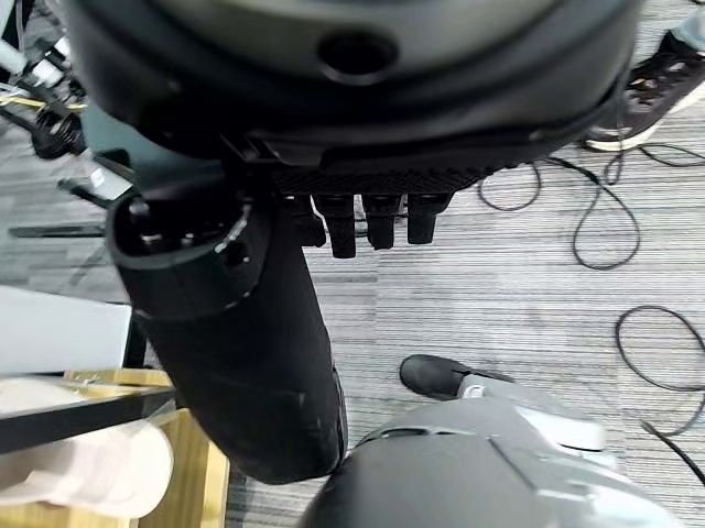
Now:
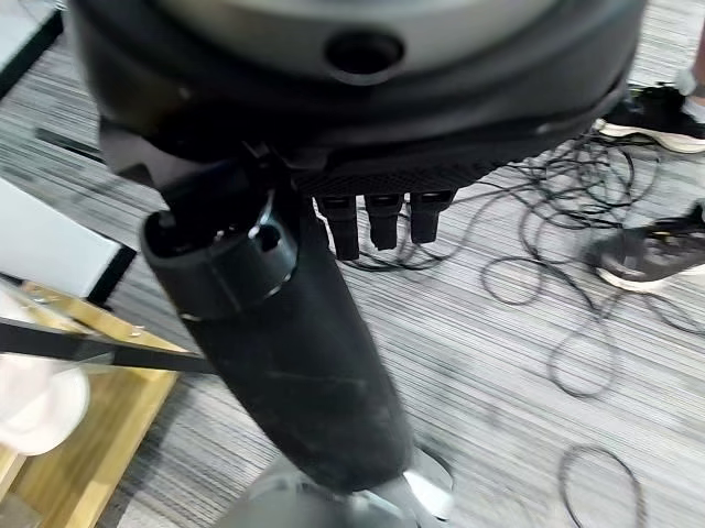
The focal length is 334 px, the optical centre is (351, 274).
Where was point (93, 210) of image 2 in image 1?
[94, 286]
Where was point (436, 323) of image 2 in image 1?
[452, 256]
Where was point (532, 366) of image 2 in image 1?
[556, 258]
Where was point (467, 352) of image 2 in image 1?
[490, 271]
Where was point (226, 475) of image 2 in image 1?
hidden
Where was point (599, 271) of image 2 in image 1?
[590, 142]
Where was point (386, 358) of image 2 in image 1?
[415, 307]
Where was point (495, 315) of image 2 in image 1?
[504, 225]
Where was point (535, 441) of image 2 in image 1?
[585, 325]
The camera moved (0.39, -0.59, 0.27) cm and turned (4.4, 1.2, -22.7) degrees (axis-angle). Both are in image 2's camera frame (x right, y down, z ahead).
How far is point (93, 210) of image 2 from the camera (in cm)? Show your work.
In image 1: (94, 286)
Lens distortion: small
With the camera's turn undone = (94, 286) rotated by (-4.4, -1.2, 22.7) degrees = (95, 209)
Disparity in x = 95 - 93 = 2 px, too small to triangulate
Depth by eye: about 79.8 cm
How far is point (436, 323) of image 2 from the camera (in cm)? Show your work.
In image 1: (452, 256)
Lens distortion: small
With the camera's turn undone = (452, 256) rotated by (-4.4, -1.2, 22.7) degrees = (439, 320)
Disparity in x = 439 - 436 = 3 px, too small to triangulate
Depth by eye: about 63.0 cm
